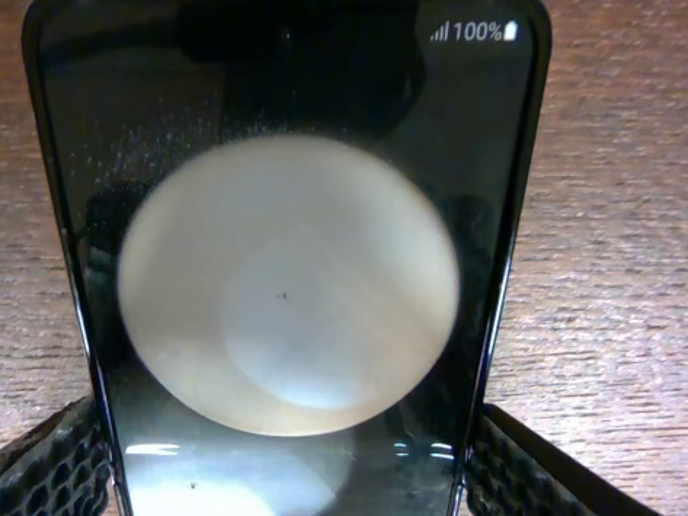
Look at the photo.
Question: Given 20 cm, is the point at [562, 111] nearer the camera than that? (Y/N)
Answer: Y

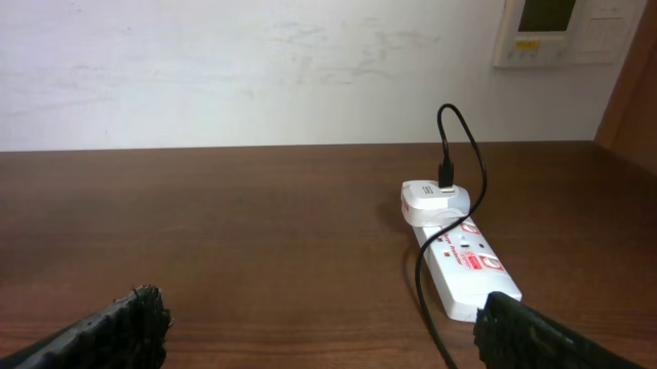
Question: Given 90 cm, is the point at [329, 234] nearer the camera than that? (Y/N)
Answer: Y

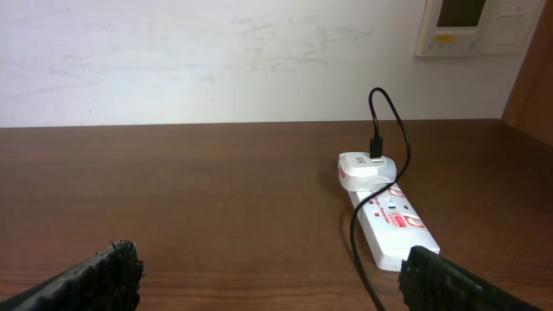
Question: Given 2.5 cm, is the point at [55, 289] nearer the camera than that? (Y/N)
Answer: N

